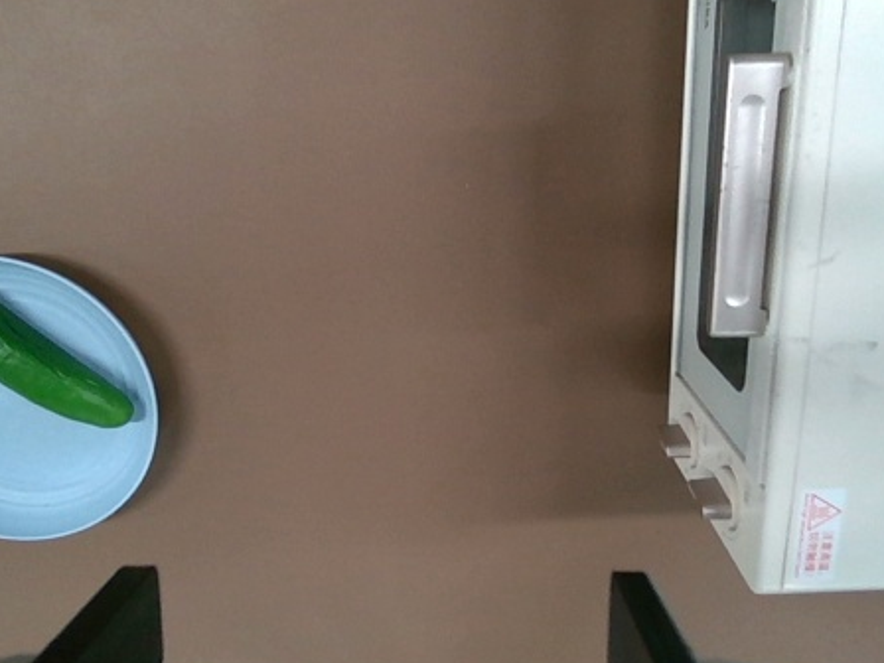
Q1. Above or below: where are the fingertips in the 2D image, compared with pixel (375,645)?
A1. The fingertips appear above pixel (375,645) in the 2D image.

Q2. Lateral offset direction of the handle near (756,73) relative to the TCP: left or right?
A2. Pretty sure it's right.

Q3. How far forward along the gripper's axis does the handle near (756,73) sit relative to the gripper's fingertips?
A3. About 20.3 cm, forward only.

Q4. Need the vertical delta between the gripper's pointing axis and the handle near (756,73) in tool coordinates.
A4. Roughly 13.5 cm up.

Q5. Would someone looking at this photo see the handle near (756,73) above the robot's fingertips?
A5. Yes.

